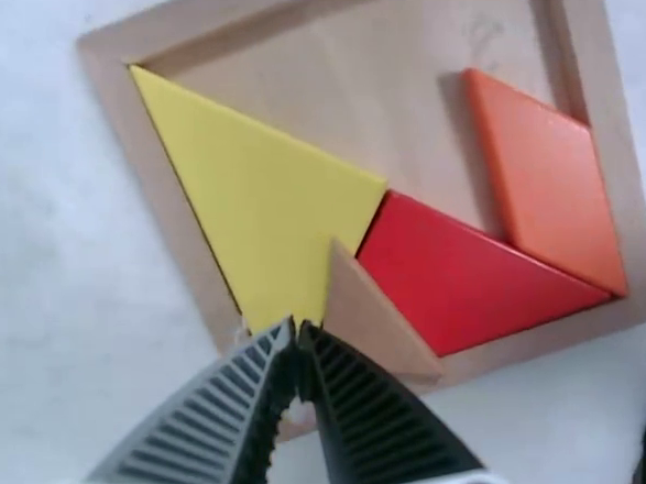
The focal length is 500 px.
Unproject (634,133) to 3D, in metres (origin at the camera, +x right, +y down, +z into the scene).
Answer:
(0.083, -0.029, 0.133)

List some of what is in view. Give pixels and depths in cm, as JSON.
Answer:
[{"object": "yellow triangle", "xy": [260, 198], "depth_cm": 12.7}, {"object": "tray", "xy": [172, 194], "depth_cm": 12.7}, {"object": "red triangle", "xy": [457, 286], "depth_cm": 13.3}, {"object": "orange parallelogram", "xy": [545, 186], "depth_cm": 12.6}]

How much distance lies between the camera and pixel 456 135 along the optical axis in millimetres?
131

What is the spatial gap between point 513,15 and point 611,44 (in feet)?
0.079

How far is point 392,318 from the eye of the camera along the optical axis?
0.438 ft

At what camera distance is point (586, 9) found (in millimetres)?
118

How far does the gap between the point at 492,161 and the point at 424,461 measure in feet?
0.252

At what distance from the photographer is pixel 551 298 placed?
0.133m

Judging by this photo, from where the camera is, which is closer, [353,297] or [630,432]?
[353,297]

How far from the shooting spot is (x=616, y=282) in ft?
0.436

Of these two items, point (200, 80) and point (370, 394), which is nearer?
point (370, 394)

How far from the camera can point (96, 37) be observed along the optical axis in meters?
0.119

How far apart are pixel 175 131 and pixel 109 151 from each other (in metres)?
0.023

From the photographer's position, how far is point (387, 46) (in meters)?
0.126

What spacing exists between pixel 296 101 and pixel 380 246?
4.3 centimetres

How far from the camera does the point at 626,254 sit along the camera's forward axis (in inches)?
5.19

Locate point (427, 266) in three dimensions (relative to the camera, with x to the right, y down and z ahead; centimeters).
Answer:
(2.8, 0.7, 13.1)
